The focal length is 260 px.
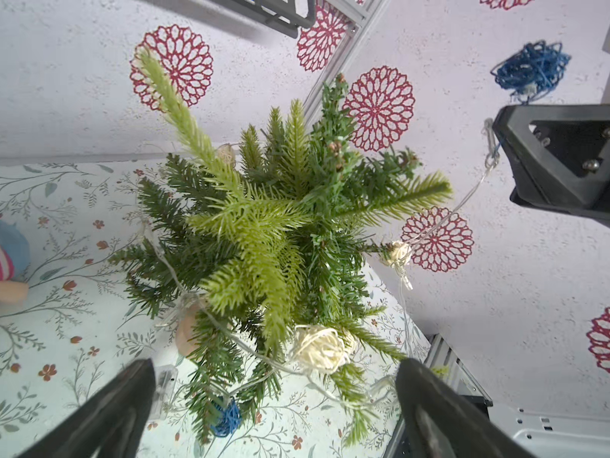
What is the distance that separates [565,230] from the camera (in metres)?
0.581

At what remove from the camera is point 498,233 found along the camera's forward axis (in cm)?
65.3

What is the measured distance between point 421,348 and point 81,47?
91.4 cm

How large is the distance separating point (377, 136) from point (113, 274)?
0.722 metres

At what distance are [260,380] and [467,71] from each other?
0.725 meters

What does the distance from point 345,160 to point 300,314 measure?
3.85 inches

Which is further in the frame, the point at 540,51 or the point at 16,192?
the point at 16,192

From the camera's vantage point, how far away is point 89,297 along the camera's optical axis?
0.339 meters

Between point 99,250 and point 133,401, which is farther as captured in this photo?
point 99,250

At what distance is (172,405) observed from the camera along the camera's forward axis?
0.327 meters

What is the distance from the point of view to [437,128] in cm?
67.5

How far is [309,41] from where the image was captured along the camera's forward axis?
0.645 meters

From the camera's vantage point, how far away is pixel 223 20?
471mm

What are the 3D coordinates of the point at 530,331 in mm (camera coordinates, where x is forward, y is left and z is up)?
(661, -531, -228)

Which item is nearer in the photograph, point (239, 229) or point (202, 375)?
point (239, 229)

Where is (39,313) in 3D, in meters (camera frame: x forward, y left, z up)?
(0.300, 0.343, -0.102)

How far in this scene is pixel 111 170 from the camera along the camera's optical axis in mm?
468

